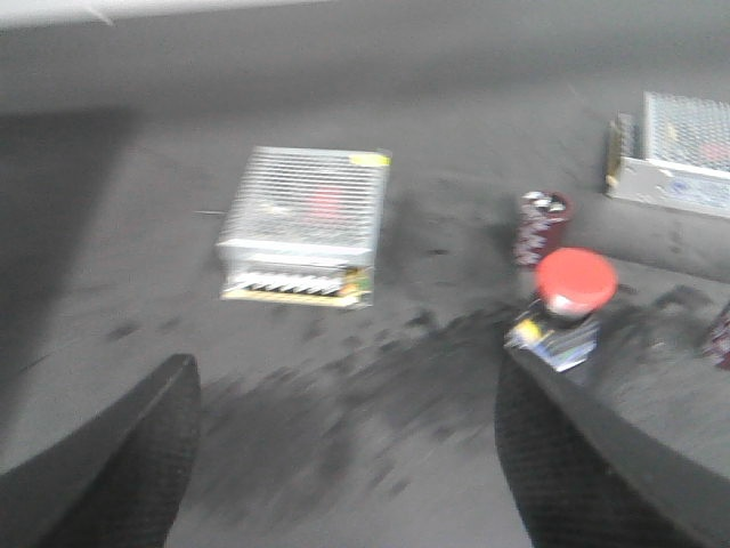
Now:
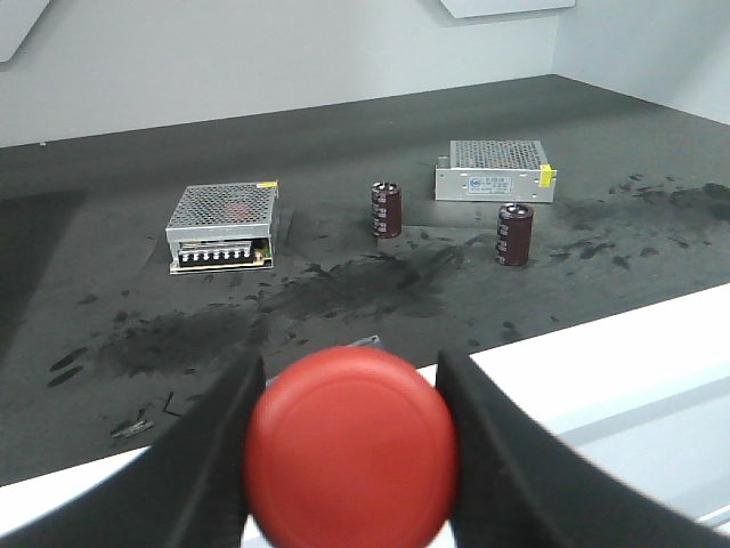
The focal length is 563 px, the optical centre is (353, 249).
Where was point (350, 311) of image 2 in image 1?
[474, 428]
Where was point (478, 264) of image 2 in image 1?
[674, 356]
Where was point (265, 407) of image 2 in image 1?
moved
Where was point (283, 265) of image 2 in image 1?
[383, 304]
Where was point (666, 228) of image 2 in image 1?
out of view
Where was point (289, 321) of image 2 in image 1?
[383, 433]
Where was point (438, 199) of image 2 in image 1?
[614, 196]
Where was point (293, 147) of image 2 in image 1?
[408, 56]
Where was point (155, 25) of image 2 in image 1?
out of view
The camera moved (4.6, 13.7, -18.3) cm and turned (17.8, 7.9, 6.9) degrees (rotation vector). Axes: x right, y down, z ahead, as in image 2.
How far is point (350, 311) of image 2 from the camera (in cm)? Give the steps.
Match in image 1: (474, 428)
Lens distortion: small
With the camera's turn undone = (474, 428) rotated by (-17.8, -7.9, -6.9) degrees = (442, 627)
Shift in y = 627 - 311 = 316 px
Pixels from centre = 627 - 249 = 378 px
Depth = (focal length × move down - pixels from centre × move ahead) / shift = (563 × 13.7 - 378 × (-18.3)) / 316 = (7713.1 - (-6917.4)) / 316 = 14630.5 / 316 = 46.3 cm
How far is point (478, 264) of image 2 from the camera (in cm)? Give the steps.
Match in image 1: (674, 356)
Lens distortion: small
With the camera's turn undone = (674, 356) rotated by (-17.8, -7.9, -6.9) degrees = (625, 501)
Shift in y = 501 - 264 = 237 px
Pixels from centre = 501 - 249 = 252 px
Depth = (focal length × move down - pixels from centre × move ahead) / shift = (563 × 13.7 - 252 × (-18.3)) / 237 = (7713.1 - (-4611.6)) / 237 = 12324.7 / 237 = 52.0 cm
